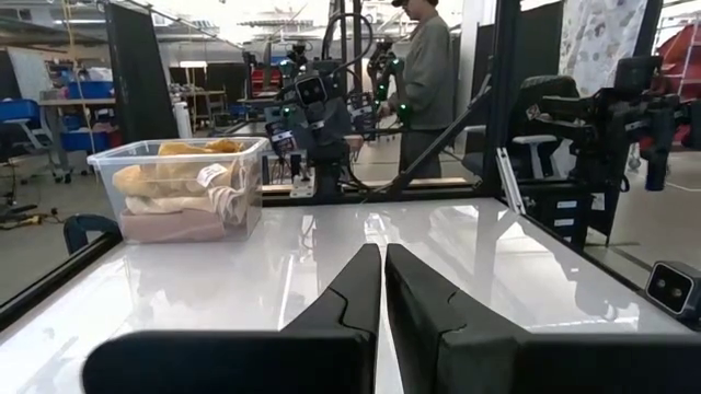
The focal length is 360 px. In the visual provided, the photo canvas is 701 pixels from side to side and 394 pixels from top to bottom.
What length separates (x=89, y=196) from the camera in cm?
382.5

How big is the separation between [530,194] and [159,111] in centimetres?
365.5

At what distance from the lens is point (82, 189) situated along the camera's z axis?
13.328ft

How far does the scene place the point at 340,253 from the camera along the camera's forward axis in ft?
1.809

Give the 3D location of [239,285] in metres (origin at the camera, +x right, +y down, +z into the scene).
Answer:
(-0.151, 0.113, 0.471)

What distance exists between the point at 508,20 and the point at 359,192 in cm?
44.8

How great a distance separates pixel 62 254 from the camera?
2.635 meters

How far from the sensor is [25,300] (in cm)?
42.7

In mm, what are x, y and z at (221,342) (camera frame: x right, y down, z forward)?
(-13, 14, 34)

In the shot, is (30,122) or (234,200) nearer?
(234,200)

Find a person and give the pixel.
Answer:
(422, 66)

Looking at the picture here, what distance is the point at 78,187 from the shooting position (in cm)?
416.8

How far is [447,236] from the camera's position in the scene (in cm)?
59.8

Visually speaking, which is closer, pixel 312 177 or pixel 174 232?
pixel 174 232

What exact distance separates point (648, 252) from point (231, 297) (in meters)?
2.645

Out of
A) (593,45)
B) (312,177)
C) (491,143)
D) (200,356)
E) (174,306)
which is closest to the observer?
(200,356)

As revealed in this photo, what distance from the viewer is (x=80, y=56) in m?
4.242

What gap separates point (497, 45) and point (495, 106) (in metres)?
0.117
